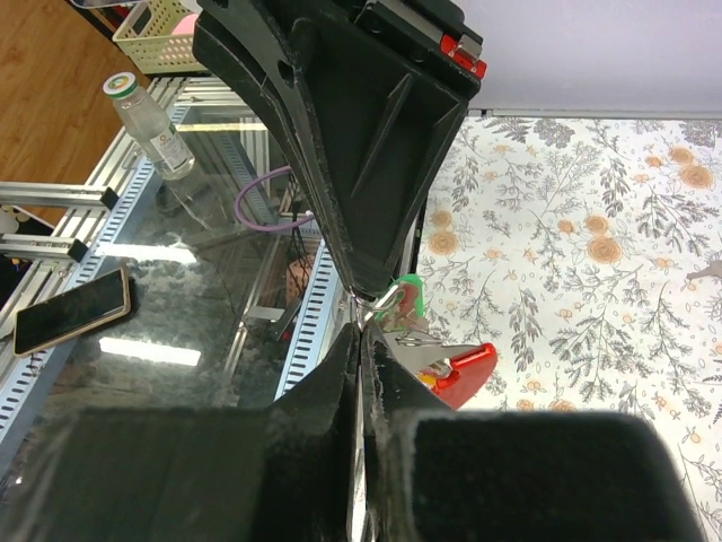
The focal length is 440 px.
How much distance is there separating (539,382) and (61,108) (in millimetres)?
2132

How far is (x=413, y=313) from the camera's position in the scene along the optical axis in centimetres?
17.1

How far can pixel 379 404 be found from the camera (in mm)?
81

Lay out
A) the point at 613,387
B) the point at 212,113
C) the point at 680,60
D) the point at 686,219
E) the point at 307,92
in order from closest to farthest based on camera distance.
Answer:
the point at 307,92
the point at 613,387
the point at 686,219
the point at 680,60
the point at 212,113

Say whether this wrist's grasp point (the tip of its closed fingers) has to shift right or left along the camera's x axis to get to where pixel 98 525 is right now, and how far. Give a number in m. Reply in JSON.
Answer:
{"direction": "left", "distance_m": 0.017}

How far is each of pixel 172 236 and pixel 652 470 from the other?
0.72 metres

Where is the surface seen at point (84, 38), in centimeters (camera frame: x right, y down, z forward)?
(-124.6, -105.1, 193.5)

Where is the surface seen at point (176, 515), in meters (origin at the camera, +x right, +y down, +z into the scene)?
(-0.013, 0.016, 0.030)

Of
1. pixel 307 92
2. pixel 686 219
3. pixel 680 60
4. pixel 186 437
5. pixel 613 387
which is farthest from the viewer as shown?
pixel 680 60

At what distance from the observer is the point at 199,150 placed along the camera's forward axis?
2.539ft

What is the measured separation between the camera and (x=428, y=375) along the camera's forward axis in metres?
0.17

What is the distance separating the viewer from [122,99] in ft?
2.02

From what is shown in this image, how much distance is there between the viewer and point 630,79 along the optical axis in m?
0.68

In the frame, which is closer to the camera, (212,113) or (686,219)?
(686,219)

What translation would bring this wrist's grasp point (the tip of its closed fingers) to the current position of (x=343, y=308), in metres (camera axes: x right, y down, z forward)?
(-0.027, 0.023, 0.416)

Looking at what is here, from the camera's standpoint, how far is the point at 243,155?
74.9 centimetres

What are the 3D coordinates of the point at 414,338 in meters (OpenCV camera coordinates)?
(0.019, 0.024, 0.171)

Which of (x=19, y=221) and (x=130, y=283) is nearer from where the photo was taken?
(x=130, y=283)

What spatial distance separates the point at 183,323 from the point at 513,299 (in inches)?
16.97

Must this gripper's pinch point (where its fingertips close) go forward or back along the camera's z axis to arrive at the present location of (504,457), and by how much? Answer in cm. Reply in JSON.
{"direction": "back", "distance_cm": 11.7}

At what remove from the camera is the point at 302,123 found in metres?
0.15

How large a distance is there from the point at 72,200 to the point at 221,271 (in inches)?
13.16

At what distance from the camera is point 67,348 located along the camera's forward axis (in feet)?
1.97

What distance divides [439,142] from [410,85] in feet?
0.08

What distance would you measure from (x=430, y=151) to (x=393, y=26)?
0.04 m

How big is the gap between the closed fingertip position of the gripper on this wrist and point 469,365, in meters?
0.06
